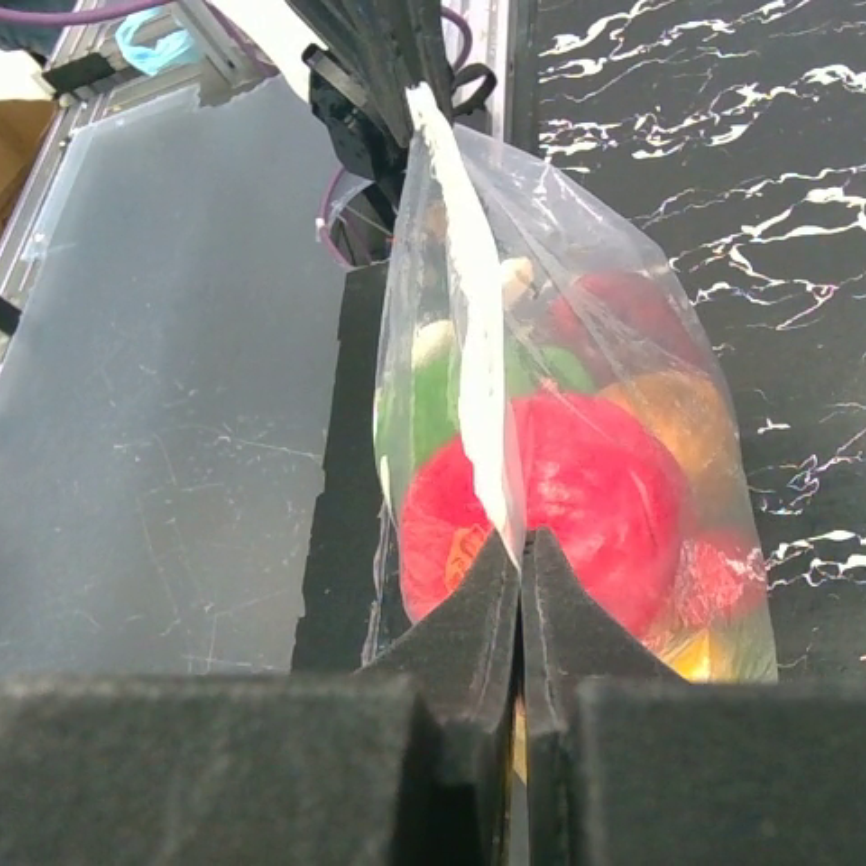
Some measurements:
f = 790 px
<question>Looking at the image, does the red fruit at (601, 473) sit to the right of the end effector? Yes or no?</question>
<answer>yes</answer>
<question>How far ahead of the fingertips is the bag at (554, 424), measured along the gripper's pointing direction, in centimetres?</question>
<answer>Approx. 3.1 centimetres.</answer>
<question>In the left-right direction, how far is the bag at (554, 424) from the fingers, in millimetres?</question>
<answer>13 millimetres to the right, roughly.</answer>
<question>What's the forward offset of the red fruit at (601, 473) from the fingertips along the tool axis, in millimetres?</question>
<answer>22 millimetres in the pointing direction.</answer>
